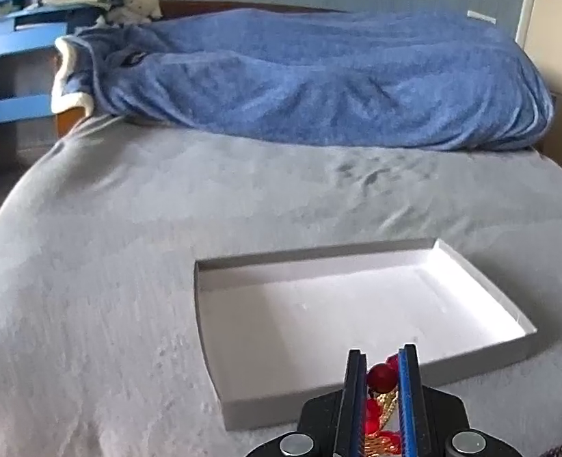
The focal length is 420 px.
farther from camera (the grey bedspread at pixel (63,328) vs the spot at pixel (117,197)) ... the spot at pixel (117,197)
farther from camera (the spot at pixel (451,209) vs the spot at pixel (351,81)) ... the spot at pixel (351,81)
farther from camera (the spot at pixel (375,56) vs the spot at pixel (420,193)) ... the spot at pixel (375,56)
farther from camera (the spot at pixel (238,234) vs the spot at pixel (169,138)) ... the spot at pixel (169,138)
